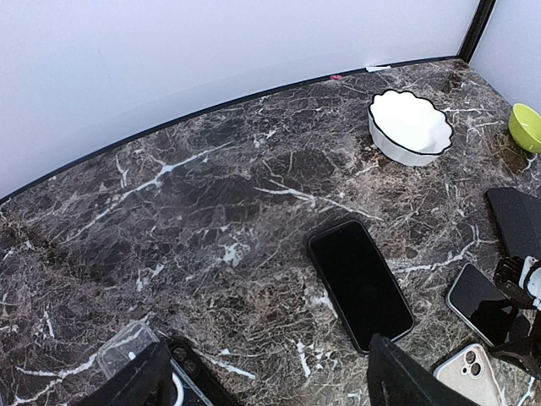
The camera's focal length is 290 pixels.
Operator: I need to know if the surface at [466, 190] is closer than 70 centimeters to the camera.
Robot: Yes.
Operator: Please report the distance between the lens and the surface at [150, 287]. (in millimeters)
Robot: Maybe 313 millimeters.
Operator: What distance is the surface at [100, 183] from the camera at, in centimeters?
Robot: Depth: 39.0 centimeters.
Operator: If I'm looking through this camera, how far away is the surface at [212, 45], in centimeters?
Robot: Roughly 38.9 centimeters.
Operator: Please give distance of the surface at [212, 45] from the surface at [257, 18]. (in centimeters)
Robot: About 8.0 centimeters, straight-line.
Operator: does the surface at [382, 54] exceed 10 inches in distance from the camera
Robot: Yes.
